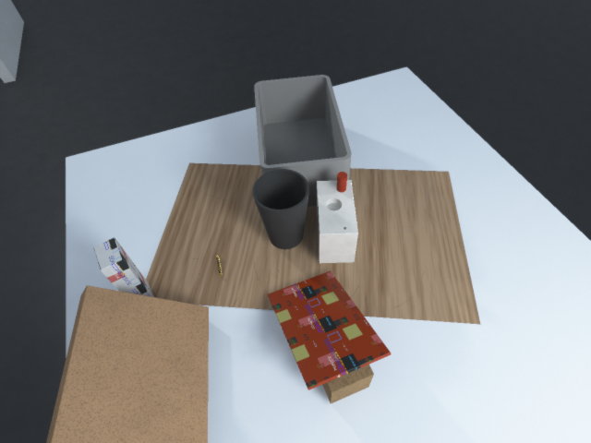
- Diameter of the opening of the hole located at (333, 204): 21 millimeters
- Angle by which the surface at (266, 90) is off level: 90°
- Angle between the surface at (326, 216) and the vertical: 90°
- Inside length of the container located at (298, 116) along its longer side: 199 millimeters
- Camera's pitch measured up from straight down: 38°
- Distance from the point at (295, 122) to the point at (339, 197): 257 millimeters
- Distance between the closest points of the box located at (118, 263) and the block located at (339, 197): 223 millimeters
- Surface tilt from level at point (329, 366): 24°
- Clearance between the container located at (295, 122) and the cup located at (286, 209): 14 millimeters
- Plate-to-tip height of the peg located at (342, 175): 26 millimeters
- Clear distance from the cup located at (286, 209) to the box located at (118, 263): 163 millimeters
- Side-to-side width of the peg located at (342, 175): 13 millimeters
